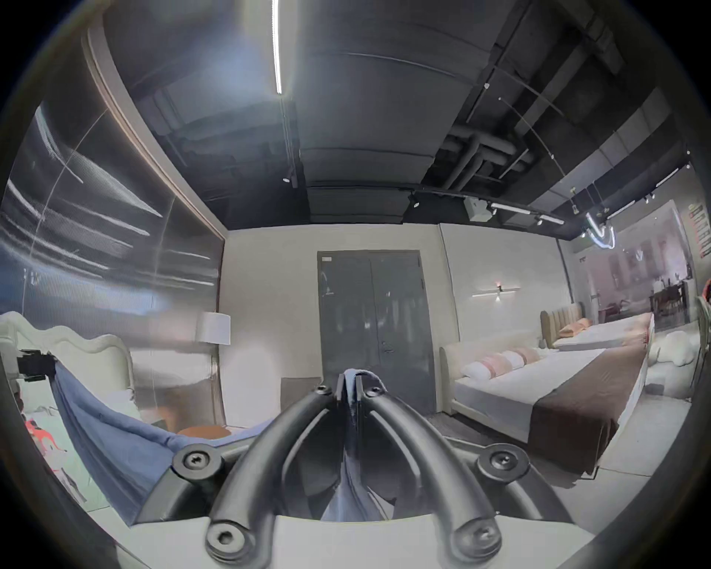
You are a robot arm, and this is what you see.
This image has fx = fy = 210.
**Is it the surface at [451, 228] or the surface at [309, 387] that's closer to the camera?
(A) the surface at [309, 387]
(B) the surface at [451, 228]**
A

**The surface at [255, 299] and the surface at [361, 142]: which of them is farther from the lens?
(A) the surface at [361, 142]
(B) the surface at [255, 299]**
B

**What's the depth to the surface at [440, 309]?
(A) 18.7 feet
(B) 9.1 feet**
B

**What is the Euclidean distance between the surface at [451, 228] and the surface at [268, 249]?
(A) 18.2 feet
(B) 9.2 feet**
B

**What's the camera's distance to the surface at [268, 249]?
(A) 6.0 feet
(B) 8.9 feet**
B

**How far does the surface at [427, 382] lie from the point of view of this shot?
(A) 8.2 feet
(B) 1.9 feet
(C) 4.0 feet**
A

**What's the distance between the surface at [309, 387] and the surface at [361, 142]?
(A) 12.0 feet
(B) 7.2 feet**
B

